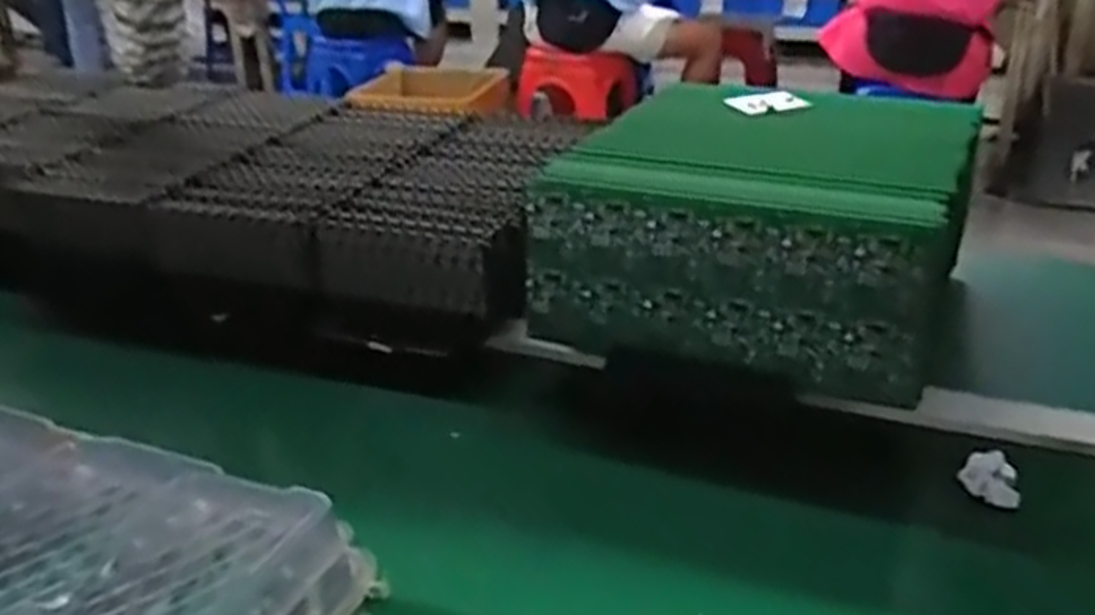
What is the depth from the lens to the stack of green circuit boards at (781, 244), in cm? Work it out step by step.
Opposite edges: (526, 244), (960, 244)
Real size across the view ~ 36.6 cm
Size in pixels = 960 - 526 = 434 px
Focal length ~ 1040 px
Depth = focal length * real size / size in pixels = 1040 * 36.6 / 434 = 87.7 cm
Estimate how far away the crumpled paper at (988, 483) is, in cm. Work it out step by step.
Opposite edges: (955, 477), (1017, 477)
Real size across the view ~ 4.1 cm
Size in pixels = 1017 - 955 = 62 px
Depth = focal length * real size / size in pixels = 1040 * 4.1 / 62 = 68.8 cm
